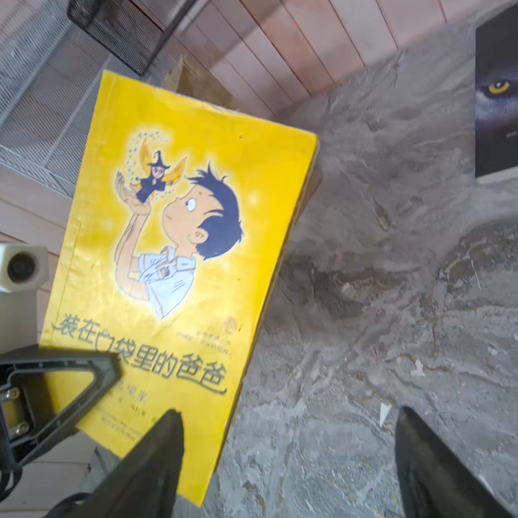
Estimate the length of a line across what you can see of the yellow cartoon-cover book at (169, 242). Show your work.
True size: about 20.2 cm
Opposite edges: (107, 447), (211, 105)
Apparent size = sqrt((211 - 107)^2 + (447 - 105)^2) = 357 px
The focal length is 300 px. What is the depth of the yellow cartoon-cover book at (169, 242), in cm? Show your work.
Distance = focal length * true size / apparent size = 300 * 20.2 / 357 = 17.0 cm
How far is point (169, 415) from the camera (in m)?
0.089
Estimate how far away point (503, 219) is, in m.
0.274
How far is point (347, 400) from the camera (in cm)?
30.8
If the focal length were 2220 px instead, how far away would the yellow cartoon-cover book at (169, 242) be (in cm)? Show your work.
Distance = focal length * true size / apparent size = 2220 * 20.2 / 357 = 125.6 cm
